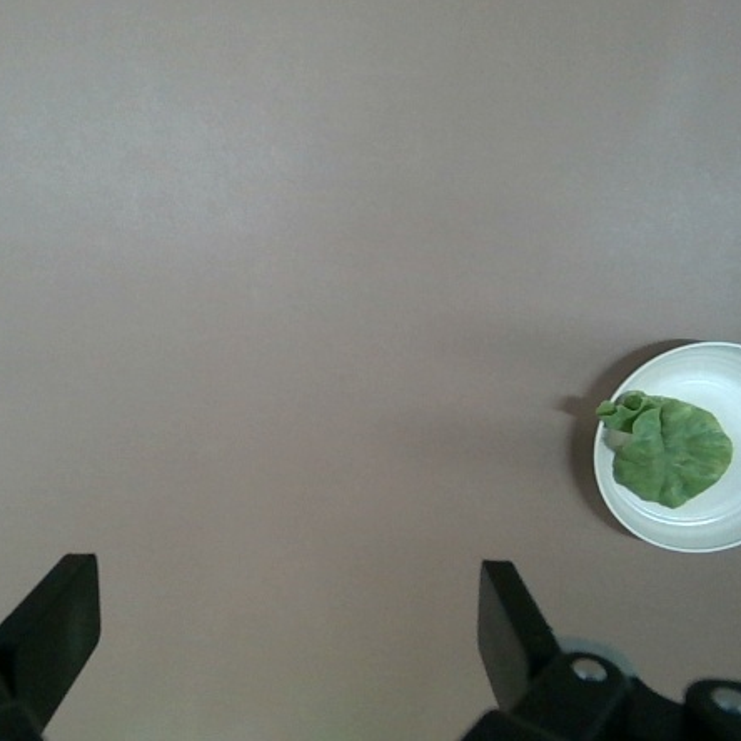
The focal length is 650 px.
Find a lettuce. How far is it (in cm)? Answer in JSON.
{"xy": [671, 448], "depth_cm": 58.7}
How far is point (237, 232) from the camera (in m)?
0.592
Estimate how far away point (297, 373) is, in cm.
61.1
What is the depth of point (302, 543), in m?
0.638
